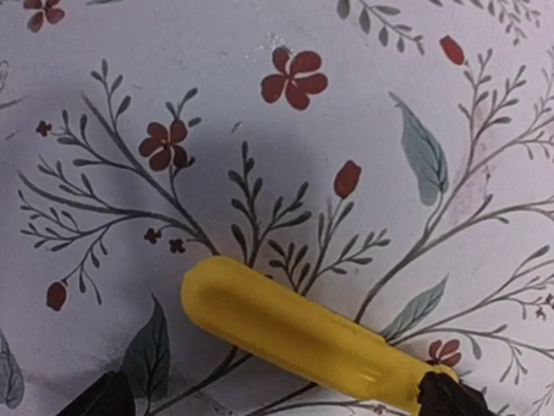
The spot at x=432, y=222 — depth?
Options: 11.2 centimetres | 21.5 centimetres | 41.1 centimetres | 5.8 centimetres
11.2 centimetres
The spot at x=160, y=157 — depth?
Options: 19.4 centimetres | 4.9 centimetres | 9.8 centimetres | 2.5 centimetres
9.8 centimetres
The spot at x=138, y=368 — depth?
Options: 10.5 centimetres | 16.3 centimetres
10.5 centimetres
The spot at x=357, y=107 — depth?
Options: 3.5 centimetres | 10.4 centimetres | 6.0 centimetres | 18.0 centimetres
10.4 centimetres
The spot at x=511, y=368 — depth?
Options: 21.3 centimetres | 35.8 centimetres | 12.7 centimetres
12.7 centimetres
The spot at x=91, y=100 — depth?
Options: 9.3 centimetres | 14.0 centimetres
9.3 centimetres
